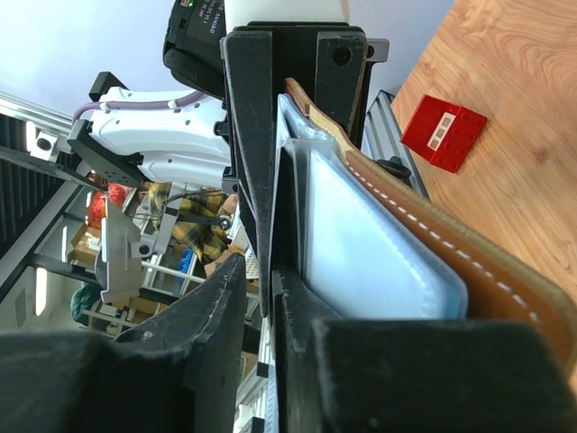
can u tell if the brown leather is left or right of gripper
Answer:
Right.
